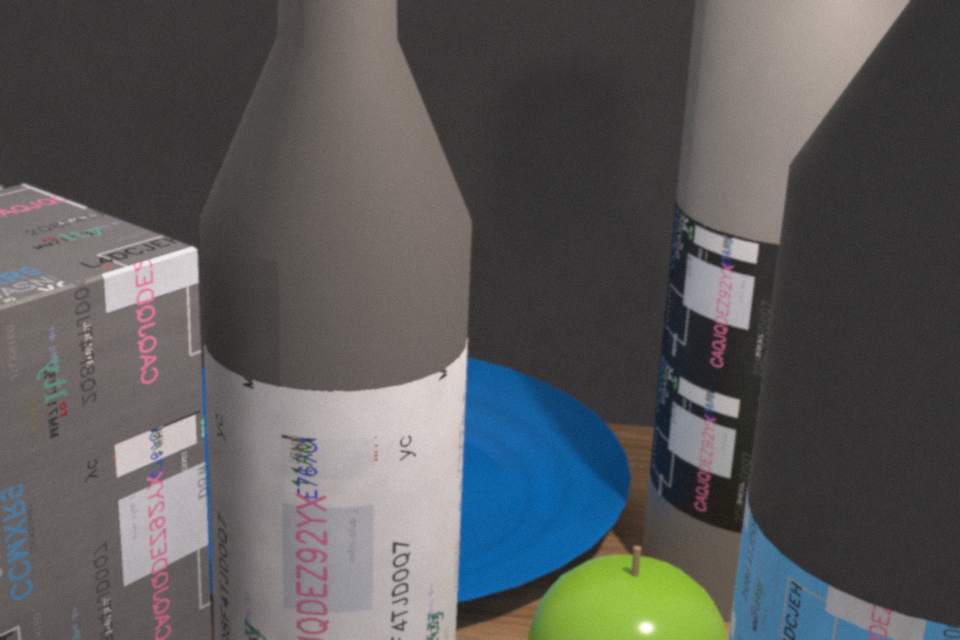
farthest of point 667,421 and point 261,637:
Point 667,421.
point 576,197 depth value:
101.1 cm.
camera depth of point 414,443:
40.0 cm.
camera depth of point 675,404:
54.4 cm.
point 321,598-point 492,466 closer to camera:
Point 321,598.
